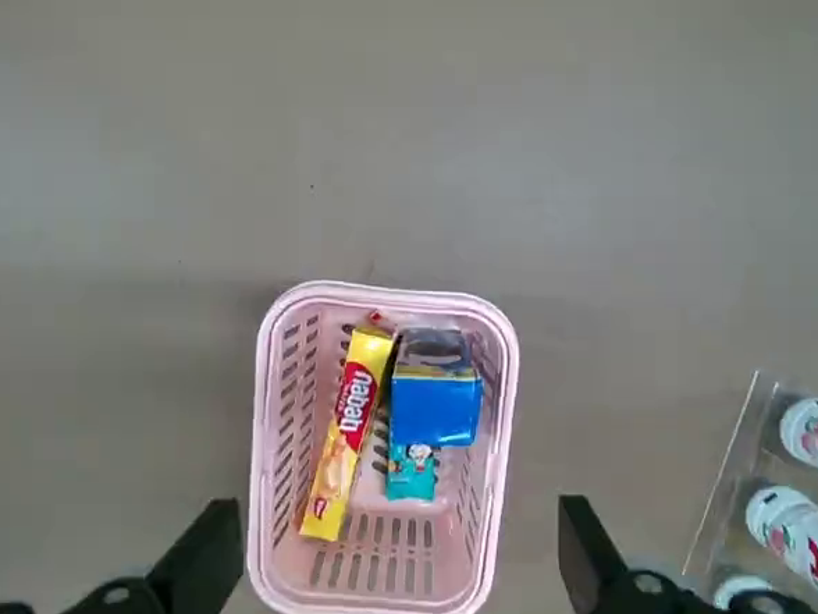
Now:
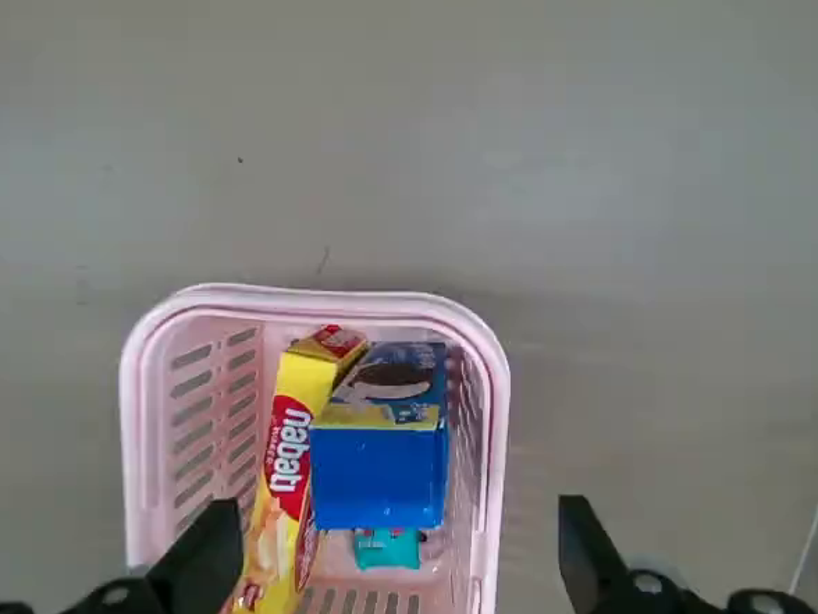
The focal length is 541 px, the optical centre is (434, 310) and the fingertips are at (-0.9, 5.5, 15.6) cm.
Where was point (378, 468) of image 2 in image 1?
[438, 405]
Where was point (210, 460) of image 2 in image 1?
[293, 407]
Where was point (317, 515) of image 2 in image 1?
[392, 437]
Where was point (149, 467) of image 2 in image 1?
[271, 403]
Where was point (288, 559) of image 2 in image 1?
[348, 480]
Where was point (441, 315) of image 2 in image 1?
[477, 308]
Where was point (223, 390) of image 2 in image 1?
[303, 358]
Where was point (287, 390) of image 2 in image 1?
[356, 358]
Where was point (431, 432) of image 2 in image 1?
[473, 382]
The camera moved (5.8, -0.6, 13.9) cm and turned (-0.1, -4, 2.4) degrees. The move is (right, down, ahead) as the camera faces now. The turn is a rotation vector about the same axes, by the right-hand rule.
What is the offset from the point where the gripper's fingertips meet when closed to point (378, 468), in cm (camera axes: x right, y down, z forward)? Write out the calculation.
Match in image 1: (438, 405)
Lens distortion: small
Corrected for the turn = (438, 405) rotated by (0.1, 4, -2.4) degrees = (480, 403)
Parallax in x = 480 − 378 = 102 px
Pixels from centre = 480 − 434 = 46 px
Depth = (focal length × move right − pixels from centre × move ahead) / parallax = (541 × 5.8 − 46 × 13.9) / 102 = (3137.8 − 639.4) / 102 = 2498.4 / 102 = 24.5 cm
Right of the camera = (x − centre x) × depth / focal length = (378 − 434) × 24.5 / 541 = -2.5 cm
Down from the camera = (y − centre y) × depth / focal length = (468 − 310) × 24.5 / 541 = 7.2 cm
Offset = (right, down, depth) − fingertips = (-2.5, 7.2, 24.5) − (-0.9, 5.5, 15.6) = (-1.6, 1.7, 8.9) cm
Between the fingers? no
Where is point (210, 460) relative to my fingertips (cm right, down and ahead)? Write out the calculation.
Match in image 1: (293, 407)
Lens distortion: small
Corrected for the turn = (293, 407) rotated by (0.1, 4, -2.4) degrees = (337, 410)
Parallax in x = 337 − 210 = 127 px
Pixels from centre = 337 − 434 = -97 px
Depth = (focal length × move right − pixels from centre × move ahead) / parallax = (541 × 5.8 − (-97) × 13.9) / 127 = (3137.8 − (-1348.3)) / 127 = 4486.1 / 127 = 35.3 cm
Right of the camera ≈ -14.8 cm
Down from the camera ≈ 9.9 cm
Offset = (right, down, depth) − fingertips = (-14.8, 9.9, 35.3) − (-0.9, 5.5, 15.6) = (-13.9, 4.4, 19.7) cm
Between the fingers? no
